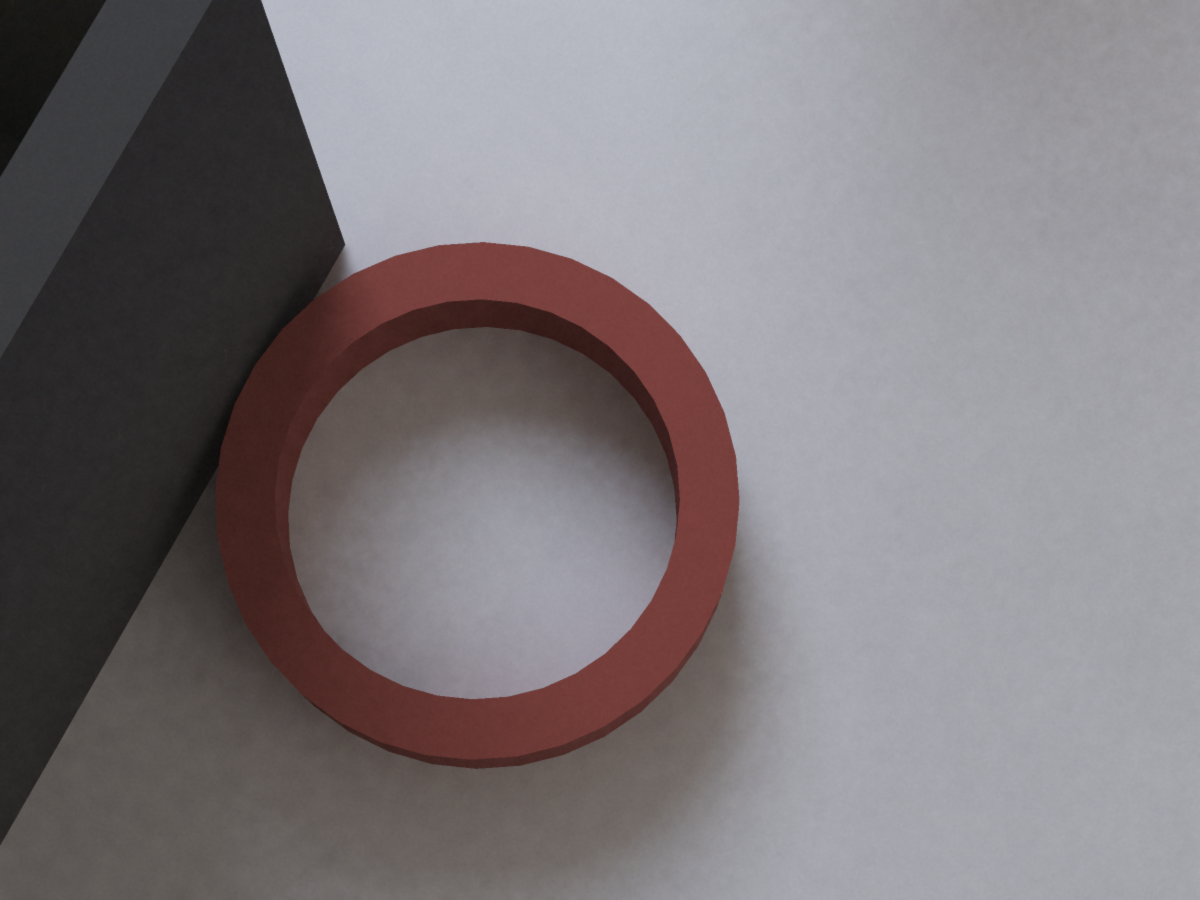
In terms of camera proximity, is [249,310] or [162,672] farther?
[162,672]

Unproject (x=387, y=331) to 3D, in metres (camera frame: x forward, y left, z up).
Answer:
(0.561, 0.041, 0.023)

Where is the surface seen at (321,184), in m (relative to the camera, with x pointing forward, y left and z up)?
(0.534, 0.051, 0.049)

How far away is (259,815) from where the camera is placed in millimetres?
560

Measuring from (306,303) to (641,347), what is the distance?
0.07 m

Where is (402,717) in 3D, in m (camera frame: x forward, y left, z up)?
(0.540, 0.037, -0.049)

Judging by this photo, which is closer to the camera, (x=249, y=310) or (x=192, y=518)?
(x=249, y=310)

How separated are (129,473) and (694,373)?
0.363ft

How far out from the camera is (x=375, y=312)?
21.78 inches

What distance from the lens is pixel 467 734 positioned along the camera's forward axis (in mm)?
539

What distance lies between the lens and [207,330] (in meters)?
0.51

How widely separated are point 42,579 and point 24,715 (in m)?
0.05

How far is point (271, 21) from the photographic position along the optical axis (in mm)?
589

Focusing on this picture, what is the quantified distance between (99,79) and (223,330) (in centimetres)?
11.4

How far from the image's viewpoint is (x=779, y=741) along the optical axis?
563 mm

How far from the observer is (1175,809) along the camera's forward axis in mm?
561

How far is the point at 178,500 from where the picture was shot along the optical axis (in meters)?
0.55

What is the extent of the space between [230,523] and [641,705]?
0.277 ft

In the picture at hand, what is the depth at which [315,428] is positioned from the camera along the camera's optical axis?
22.59 inches

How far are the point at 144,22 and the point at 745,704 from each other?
0.688 ft
